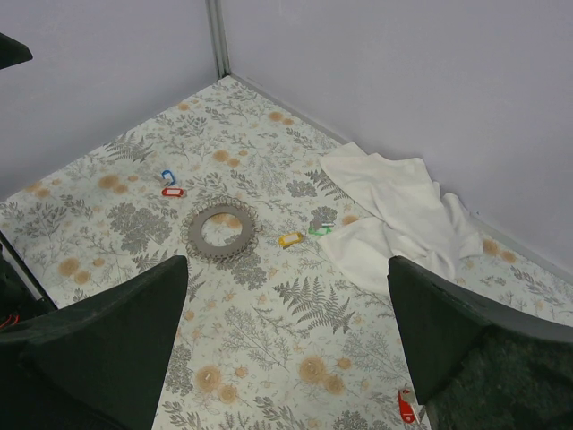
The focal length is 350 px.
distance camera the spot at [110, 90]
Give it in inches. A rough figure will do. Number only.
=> 34
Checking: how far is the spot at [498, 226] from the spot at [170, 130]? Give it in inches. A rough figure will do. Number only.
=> 32
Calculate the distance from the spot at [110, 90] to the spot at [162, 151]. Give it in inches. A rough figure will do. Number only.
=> 8
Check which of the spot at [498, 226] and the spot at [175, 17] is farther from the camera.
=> spot at [175, 17]
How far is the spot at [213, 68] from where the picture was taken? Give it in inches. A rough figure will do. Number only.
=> 42
